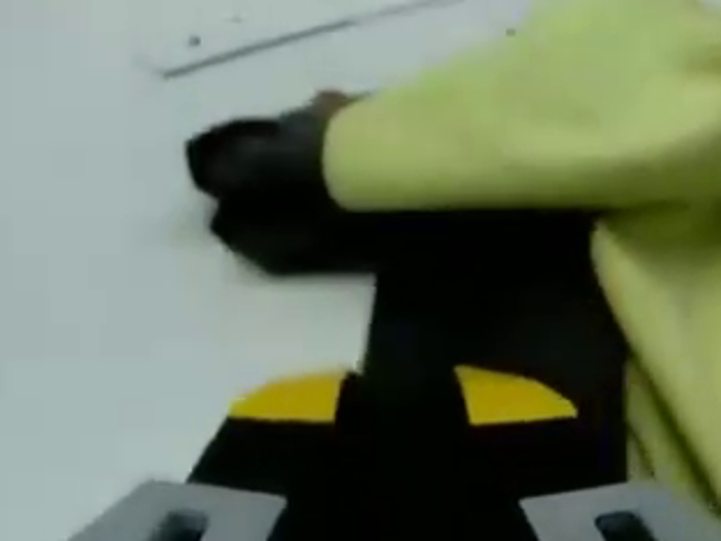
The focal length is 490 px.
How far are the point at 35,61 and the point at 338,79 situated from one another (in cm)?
22.5

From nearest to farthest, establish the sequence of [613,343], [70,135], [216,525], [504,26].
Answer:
[216,525]
[613,343]
[70,135]
[504,26]

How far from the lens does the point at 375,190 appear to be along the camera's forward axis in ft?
0.46

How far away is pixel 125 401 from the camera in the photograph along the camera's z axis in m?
0.13

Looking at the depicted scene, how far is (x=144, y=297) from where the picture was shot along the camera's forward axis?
15.4 centimetres

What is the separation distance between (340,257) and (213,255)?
0.04 metres

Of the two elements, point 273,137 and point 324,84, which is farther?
point 324,84

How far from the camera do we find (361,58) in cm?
24.6

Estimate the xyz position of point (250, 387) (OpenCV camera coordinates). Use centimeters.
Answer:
(-3.1, 3.4, 13.6)

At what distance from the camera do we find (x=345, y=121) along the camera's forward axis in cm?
14.5

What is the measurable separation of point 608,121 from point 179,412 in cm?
14.7

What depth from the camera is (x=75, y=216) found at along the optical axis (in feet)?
0.58

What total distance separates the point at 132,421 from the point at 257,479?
73mm

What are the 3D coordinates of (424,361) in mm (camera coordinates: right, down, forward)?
(16, 24, 125)

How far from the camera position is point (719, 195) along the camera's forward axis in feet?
0.41

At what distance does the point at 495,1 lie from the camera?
0.30m

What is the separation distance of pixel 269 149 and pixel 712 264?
14.6 cm

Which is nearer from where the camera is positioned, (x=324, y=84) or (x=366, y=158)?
(x=366, y=158)

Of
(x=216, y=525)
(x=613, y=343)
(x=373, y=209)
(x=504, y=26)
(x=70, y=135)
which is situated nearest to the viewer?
(x=216, y=525)

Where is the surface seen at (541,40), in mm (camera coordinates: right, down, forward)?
(60, -74, 141)

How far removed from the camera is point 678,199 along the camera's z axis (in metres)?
0.12

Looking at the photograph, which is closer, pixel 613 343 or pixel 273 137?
pixel 613 343

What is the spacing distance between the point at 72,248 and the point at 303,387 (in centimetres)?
12.0
